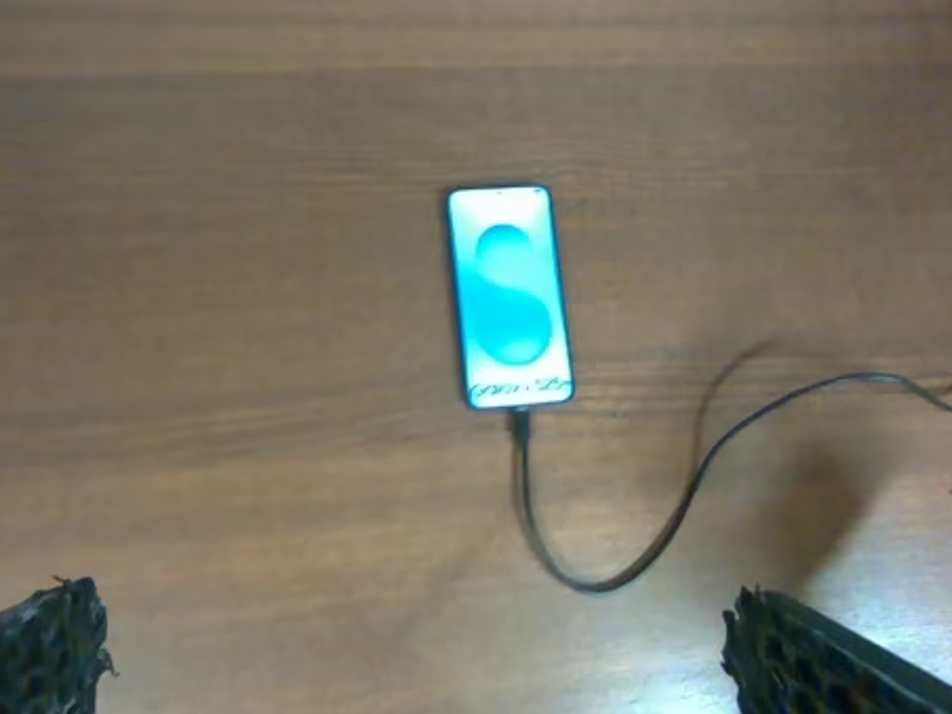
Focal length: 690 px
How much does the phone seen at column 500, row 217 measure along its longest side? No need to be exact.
around 16 cm
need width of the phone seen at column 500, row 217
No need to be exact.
around 7 cm
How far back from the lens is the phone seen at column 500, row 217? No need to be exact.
around 49 cm
